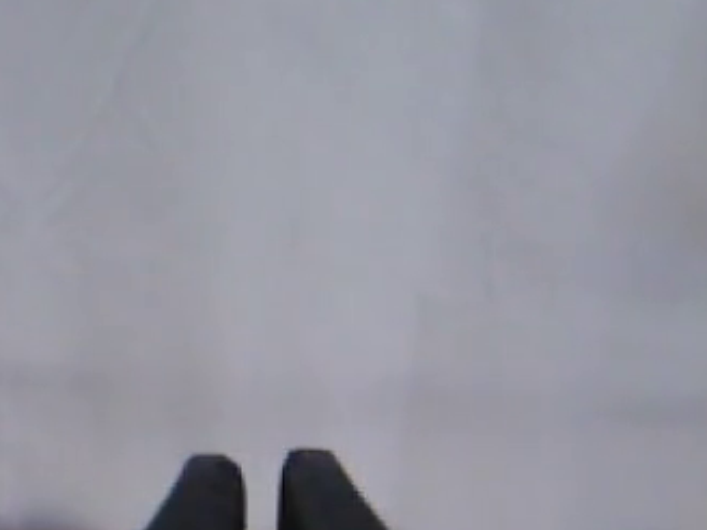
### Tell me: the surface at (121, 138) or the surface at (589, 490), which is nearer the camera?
the surface at (121, 138)

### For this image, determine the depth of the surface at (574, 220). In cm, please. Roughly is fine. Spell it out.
sixty-seven centimetres

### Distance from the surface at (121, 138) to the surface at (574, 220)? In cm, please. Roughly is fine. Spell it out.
twenty-eight centimetres

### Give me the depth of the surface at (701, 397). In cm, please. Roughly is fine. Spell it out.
seventy-one centimetres

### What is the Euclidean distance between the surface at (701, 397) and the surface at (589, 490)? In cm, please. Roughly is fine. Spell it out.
nine centimetres

